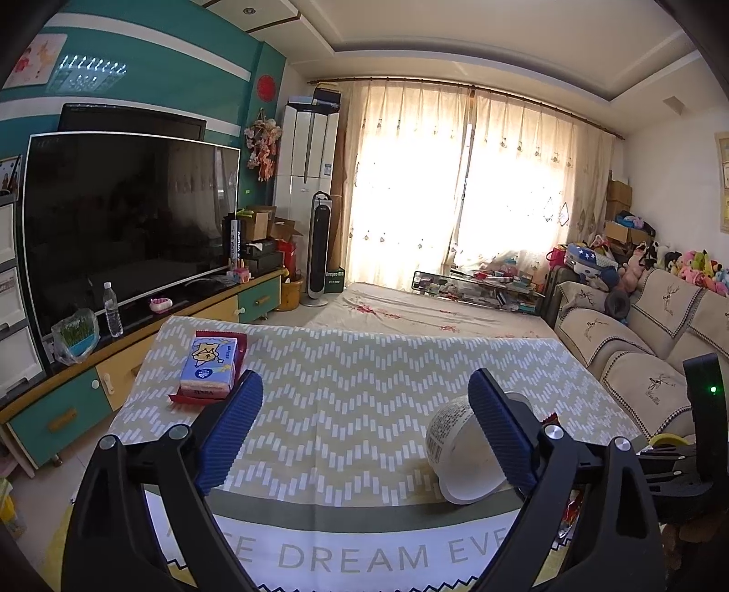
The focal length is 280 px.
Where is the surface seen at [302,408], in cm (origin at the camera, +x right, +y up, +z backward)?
(-6.1, -11.0, -27.0)

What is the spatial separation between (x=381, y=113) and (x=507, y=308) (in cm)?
231.9

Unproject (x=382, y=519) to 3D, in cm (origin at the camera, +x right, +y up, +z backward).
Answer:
(1.4, -15.3, -15.2)

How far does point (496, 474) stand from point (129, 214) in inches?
66.36

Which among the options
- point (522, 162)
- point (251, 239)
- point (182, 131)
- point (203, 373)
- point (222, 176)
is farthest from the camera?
point (522, 162)

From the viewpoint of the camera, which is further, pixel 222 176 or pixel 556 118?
pixel 556 118

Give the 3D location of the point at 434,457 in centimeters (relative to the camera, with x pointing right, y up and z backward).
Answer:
(4.9, -10.5, -16.2)

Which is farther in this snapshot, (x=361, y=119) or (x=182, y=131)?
(x=361, y=119)

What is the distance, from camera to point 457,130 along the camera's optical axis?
2.327 meters

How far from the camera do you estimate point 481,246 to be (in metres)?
2.638

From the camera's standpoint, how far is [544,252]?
8.054 feet

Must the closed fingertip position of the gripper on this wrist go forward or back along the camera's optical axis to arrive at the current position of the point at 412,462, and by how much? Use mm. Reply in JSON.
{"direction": "forward", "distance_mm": 75}

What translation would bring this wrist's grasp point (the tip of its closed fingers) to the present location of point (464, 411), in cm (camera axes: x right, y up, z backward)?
(6.7, -3.7, -3.3)

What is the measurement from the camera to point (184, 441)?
61mm

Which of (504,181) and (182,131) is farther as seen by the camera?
(504,181)

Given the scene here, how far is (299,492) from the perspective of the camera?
168 mm

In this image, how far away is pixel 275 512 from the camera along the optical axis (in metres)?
0.147

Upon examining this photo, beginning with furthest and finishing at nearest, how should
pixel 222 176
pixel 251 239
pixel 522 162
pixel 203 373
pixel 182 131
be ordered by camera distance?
pixel 522 162 → pixel 251 239 → pixel 222 176 → pixel 182 131 → pixel 203 373

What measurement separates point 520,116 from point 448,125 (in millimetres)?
802

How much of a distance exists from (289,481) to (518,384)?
0.980ft

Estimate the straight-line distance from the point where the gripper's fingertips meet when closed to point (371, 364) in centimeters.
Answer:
20.9

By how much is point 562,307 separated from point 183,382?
235.7 cm

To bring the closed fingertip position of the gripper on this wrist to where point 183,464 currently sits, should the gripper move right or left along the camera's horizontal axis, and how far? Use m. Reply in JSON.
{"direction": "left", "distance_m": 0.047}

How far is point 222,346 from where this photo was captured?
291 mm

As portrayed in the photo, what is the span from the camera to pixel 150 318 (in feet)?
3.571

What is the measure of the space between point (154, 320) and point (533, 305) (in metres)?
2.876

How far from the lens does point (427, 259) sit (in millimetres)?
2810
